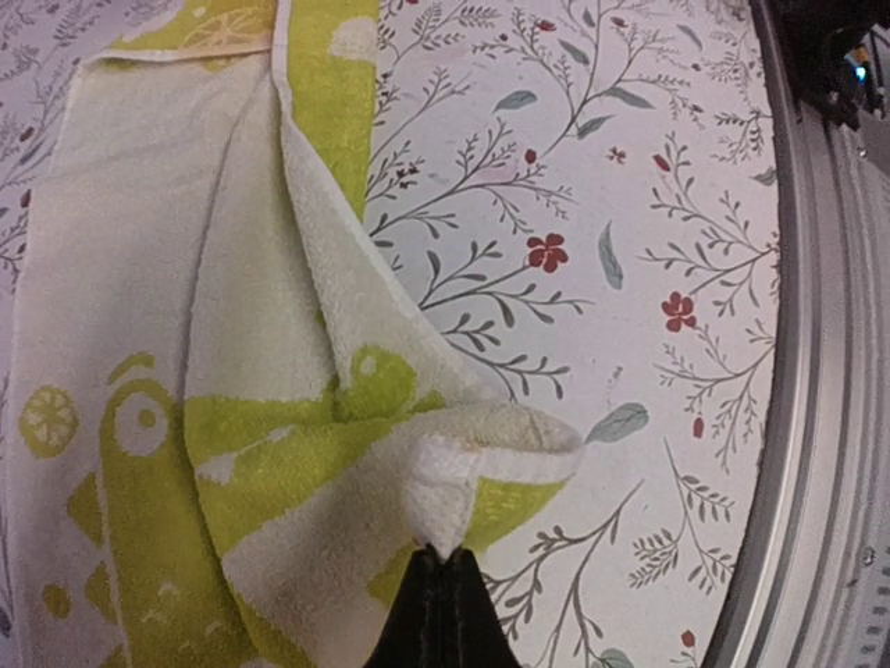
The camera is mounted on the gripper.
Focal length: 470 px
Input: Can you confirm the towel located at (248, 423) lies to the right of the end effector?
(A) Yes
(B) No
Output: B
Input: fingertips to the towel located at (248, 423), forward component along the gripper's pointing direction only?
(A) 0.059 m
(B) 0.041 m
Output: A
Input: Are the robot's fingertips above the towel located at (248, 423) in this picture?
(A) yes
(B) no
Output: B
